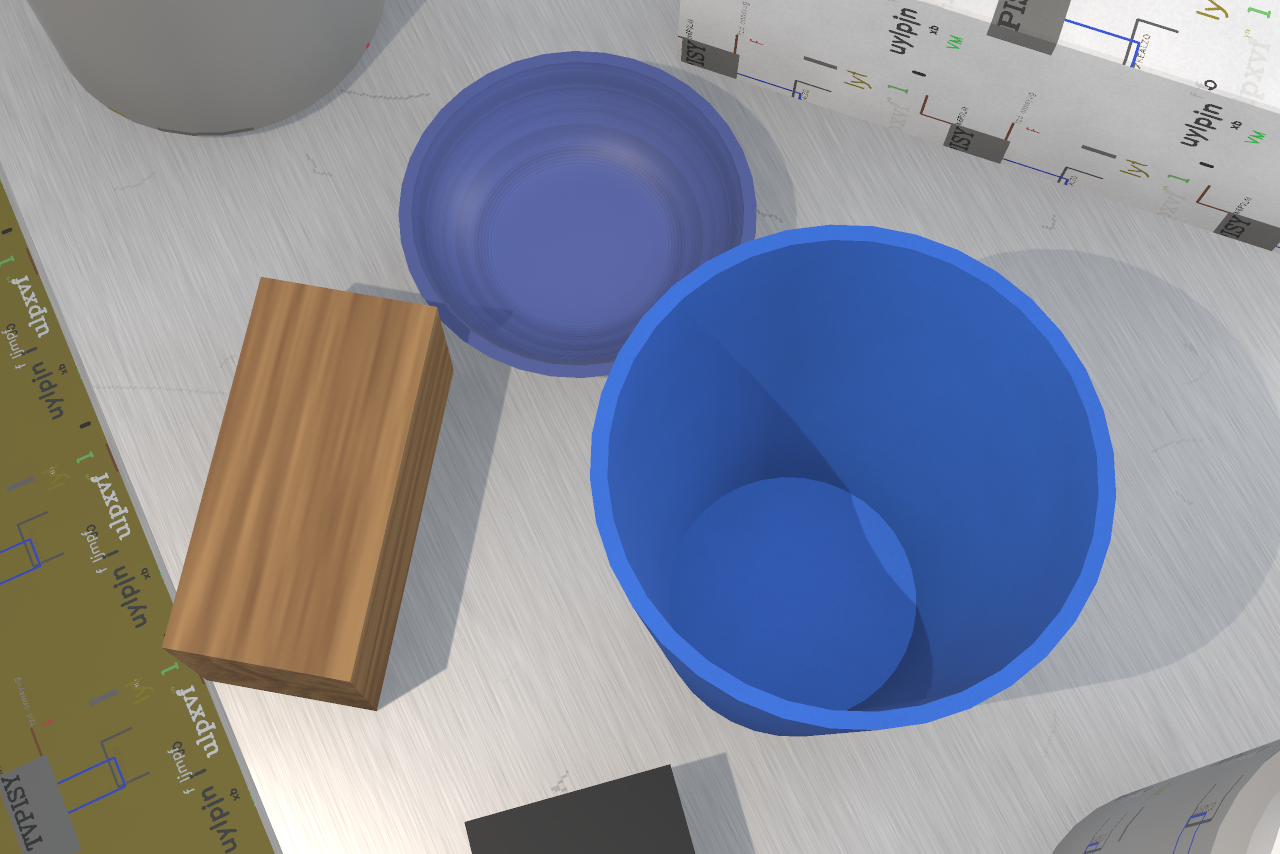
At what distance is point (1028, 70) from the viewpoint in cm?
38.9

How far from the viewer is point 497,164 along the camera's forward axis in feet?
1.385

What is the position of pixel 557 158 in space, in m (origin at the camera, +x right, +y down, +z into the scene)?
(-0.021, -0.067, 0.426)

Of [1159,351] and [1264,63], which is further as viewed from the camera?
[1159,351]

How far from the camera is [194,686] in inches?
47.94

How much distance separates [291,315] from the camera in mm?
374

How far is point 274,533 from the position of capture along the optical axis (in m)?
0.359

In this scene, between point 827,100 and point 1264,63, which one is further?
point 827,100

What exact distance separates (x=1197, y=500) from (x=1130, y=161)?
8.3cm

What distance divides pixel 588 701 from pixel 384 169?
0.144 m

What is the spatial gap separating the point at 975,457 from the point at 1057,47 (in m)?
0.099

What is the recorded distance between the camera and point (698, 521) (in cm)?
39.9

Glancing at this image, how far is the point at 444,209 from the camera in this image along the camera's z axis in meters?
0.413

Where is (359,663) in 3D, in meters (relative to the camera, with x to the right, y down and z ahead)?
(-0.059, 0.049, 0.356)

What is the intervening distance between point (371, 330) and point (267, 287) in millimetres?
25

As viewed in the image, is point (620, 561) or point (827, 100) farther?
point (827, 100)

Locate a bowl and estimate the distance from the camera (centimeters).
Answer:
[568,206], 42.3 centimeters

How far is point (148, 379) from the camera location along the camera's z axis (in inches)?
16.22
